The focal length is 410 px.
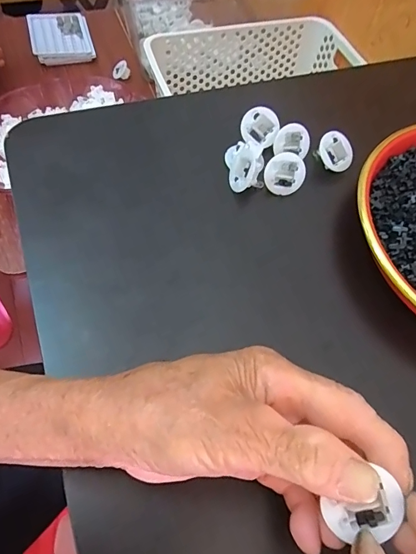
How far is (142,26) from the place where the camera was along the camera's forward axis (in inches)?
30.66

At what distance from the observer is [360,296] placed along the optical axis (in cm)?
36.5

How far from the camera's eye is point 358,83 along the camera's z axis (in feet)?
1.443

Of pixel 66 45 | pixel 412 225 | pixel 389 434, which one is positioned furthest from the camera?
pixel 66 45

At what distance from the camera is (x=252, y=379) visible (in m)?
0.178

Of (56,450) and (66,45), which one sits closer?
(56,450)

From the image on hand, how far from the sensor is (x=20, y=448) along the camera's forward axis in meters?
0.194

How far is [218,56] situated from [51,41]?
0.333 meters

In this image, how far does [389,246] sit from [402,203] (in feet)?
0.131

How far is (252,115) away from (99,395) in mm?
263

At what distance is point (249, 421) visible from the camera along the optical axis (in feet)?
0.520

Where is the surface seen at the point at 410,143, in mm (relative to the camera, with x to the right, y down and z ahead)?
(169, -111, 337)

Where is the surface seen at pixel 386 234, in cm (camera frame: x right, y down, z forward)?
(12.9, -3.1, 29.2)

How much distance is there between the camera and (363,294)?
0.363 meters

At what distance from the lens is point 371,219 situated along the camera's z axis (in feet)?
0.931

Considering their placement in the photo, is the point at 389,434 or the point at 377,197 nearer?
the point at 389,434

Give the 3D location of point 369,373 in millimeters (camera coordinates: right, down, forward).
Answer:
(144, 86, 361)

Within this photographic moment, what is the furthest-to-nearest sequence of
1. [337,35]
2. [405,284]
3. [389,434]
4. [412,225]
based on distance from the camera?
1. [337,35]
2. [412,225]
3. [405,284]
4. [389,434]

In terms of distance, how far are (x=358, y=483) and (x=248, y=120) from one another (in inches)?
11.06

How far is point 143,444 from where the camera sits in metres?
0.161

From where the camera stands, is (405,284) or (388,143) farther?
(388,143)

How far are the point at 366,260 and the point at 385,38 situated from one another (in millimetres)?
389

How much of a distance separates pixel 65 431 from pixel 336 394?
121 millimetres
